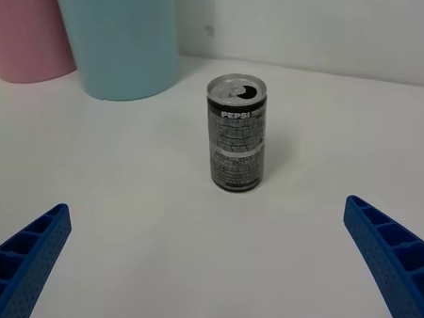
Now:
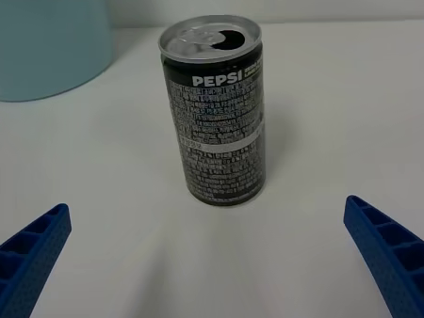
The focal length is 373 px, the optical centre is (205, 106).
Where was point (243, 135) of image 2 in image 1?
[247, 149]
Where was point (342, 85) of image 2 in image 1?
[336, 128]
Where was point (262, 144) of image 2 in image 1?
[260, 157]
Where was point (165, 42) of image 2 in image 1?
[210, 88]
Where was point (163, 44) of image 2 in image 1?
[209, 89]
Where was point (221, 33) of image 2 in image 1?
[244, 87]
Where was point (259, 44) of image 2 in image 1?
[265, 97]
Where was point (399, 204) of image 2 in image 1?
[341, 211]
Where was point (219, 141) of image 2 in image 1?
[232, 150]
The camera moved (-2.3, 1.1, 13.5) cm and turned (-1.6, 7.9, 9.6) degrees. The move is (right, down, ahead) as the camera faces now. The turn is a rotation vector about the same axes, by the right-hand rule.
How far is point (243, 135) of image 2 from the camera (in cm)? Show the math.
Match in image 1: (247, 149)
Lens distortion: small
Corrected for the turn = (247, 149) rotated by (1.6, -7.9, -9.6) degrees = (201, 135)
Parallax in x = 201 - 243 = -42 px
Pixels from centre = 201 - 205 = -4 px
Depth = (focal length * move right - pixels from centre * move ahead) / parallax = (373 * (-2.3) - (-4) * 13.5) / (-42) = (-857.9 - (-54)) / (-42) = -803.9 / (-42) = 19.1 cm
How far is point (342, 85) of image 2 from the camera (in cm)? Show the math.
Match in image 1: (336, 128)
Lens distortion: small
Corrected for the turn = (336, 128) rotated by (1.6, -7.9, -9.6) degrees = (282, 100)
Parallax in x = 282 - 342 = -60 px
Pixels from centre = 282 - 205 = 77 px
Depth = (focal length * move right - pixels from centre * move ahead) / parallax = (373 * (-2.3) - 77 * 13.5) / (-60) = (-857.9 - 1039.5) / (-60) = -1897.4 / (-60) = 31.6 cm
